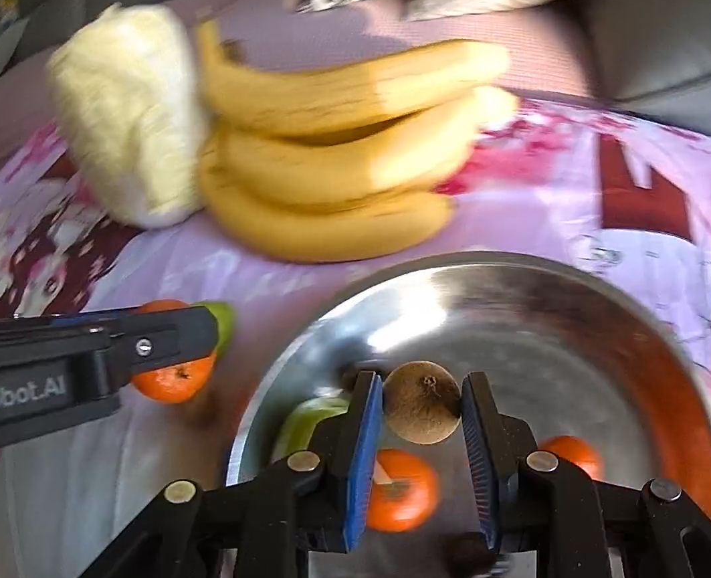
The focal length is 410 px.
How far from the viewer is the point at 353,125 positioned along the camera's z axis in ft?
0.721

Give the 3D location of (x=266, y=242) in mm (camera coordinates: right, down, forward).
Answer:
(-55, -28, 248)

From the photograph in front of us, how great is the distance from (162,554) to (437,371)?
0.301ft

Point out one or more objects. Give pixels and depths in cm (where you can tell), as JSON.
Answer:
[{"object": "pale yellow-white napa cabbage", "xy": [132, 119], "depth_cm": 19.1}, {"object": "small brown fuzzy kiwi", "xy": [421, 403], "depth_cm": 11.7}, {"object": "wide shiny steel bowl", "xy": [631, 333], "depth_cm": 16.7}, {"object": "dark round fruit", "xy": [470, 560], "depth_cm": 13.5}, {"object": "green pear-like fruit", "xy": [306, 423]}]

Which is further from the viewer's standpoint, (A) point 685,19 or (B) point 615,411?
(A) point 685,19

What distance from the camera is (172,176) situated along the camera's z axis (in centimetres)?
20.7

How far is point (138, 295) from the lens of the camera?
260 millimetres

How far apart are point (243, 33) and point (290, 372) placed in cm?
52.4

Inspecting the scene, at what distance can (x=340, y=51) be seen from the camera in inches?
16.08

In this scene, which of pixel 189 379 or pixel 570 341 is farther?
pixel 570 341

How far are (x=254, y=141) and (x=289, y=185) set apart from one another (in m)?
0.037

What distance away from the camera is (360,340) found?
0.668 feet

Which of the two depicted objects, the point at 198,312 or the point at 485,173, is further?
the point at 485,173

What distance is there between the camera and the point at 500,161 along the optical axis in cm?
27.8

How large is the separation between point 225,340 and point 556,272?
0.583 feet

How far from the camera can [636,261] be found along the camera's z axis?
21.2 centimetres

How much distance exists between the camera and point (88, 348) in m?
0.069

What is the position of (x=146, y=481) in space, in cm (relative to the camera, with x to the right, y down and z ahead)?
(-12.1, 10.7, 19.2)
